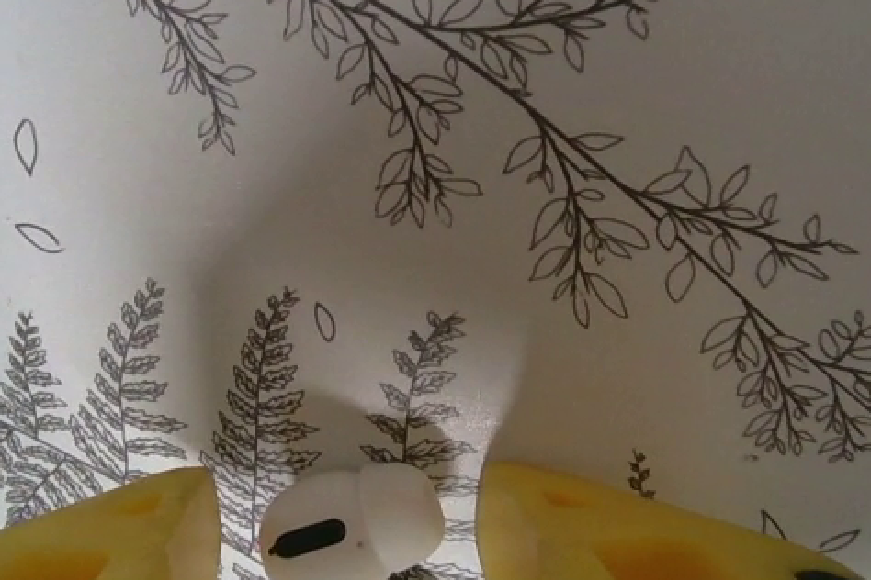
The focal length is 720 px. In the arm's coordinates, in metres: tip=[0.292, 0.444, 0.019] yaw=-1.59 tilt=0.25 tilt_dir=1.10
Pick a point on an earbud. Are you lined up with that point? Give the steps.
Earbud: at (348, 529)
Where the gripper would land: (352, 498)
Error right in the picture ≈ 0.001 m
Error up in the picture ≈ 0.002 m
Picture right, in the arm's axes = (cos(yaw), sin(yaw)) = (cos(-1.59), sin(-1.59)) = (-0.019, -1.000)
Picture up, in the arm's axes = (-sin(yaw), cos(yaw)) = (1.000, -0.019)
Move = error right * picture right + error up * picture up = 0.001 * (-0.019, -1.000) + 0.002 * (1.000, -0.019) = (0.002, -0.001) m
Goal = tip + move = (0.292, 0.444) + (0.002, -0.001) = (0.294, 0.443) m
Length of the move = sqrt(0.002^2 + (-0.001)^2) = 0.002 m
Lined up (within 0.02 m)? 0.002 < 0.02, so yes
